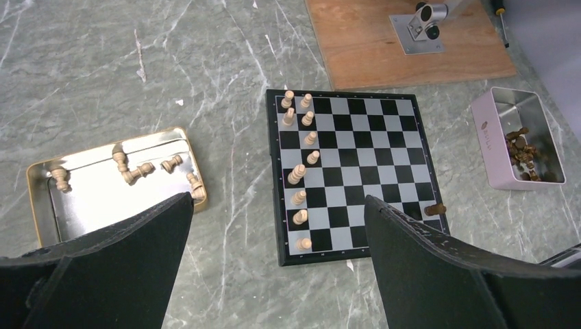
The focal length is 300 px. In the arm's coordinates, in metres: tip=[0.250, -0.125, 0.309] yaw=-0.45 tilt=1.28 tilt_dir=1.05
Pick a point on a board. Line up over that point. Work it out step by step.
Board: pixel (374, 162)
Spot straight below the gripper: (238, 254)
Error right in the image ≈ 0.210 m
Error up in the image ≈ 0.150 m
Image right, in the arm's axes = (cos(yaw), sin(yaw)) = (cos(-0.45), sin(-0.45)) = (0.900, -0.435)
Image up, in the arm's axes = (-sin(yaw), cos(yaw)) = (0.435, 0.900)
Move = error right × image right + error up × image up = 0.210 × (0.900, -0.435) + 0.150 × (0.435, 0.900) = (0.254, 0.044) m
New position = tip + move = (0.250, -0.125) + (0.254, 0.044) = (0.504, -0.081) m
Length of the move = √(0.254² + 0.044²) = 0.258 m
Lined up before the move (within 0.02 m)? 0.258 ≥ 0.02, so no
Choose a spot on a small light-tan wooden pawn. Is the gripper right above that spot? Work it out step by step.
Small light-tan wooden pawn: pixel (144, 169)
Spot straight below the gripper: (238, 254)
Error right in the image ≈ -0.142 m
Error up in the image ≈ 0.109 m
Image right, in the arm's axes = (cos(yaw), sin(yaw)) = (cos(-0.45), sin(-0.45)) = (0.900, -0.435)
Image up, in the arm's axes = (-sin(yaw), cos(yaw)) = (0.435, 0.900)
Move = error right × image right + error up × image up = -0.142 × (0.900, -0.435) + 0.109 × (0.435, 0.900) = (-0.080, 0.160) m
New position = tip + move = (0.250, -0.125) + (-0.080, 0.160) = (0.170, 0.035) m
Length of the move = √((-0.080)² + 0.160²) = 0.179 m
Lined up (within 0.02 m)? 0.179 ≥ 0.02, so no
